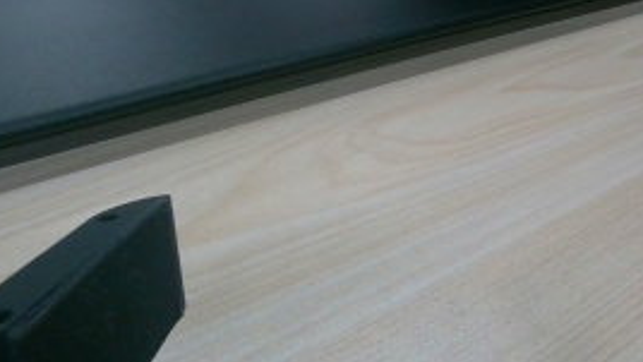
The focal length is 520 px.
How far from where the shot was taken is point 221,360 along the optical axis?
0.118 m

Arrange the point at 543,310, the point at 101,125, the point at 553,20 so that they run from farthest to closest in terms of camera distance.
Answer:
the point at 553,20 > the point at 101,125 > the point at 543,310

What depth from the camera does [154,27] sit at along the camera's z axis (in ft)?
0.716

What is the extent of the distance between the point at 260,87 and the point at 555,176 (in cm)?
11.1

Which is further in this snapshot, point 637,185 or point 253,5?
point 253,5

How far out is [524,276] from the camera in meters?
0.133

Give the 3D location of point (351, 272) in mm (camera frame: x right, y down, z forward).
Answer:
(8, 24, 136)

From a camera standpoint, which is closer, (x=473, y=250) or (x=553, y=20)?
(x=473, y=250)

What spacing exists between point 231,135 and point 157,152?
2.4 cm

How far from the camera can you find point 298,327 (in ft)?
0.407

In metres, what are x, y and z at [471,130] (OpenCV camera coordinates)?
(0.054, -0.018, 0.181)

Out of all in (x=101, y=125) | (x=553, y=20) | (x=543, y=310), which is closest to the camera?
(x=543, y=310)

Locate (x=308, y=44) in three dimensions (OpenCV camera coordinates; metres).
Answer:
(-0.005, -0.055, 0.212)

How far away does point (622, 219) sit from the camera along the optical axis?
0.489 feet

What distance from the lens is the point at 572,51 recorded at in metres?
0.229

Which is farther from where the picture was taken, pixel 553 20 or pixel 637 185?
pixel 553 20

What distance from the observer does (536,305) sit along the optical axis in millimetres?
126

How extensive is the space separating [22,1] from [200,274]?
168mm

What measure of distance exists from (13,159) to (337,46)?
116 mm

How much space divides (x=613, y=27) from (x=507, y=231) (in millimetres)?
169

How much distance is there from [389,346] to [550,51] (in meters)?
0.171

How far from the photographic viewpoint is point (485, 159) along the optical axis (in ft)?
0.558

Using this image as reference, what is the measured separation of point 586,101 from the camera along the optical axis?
0.645ft
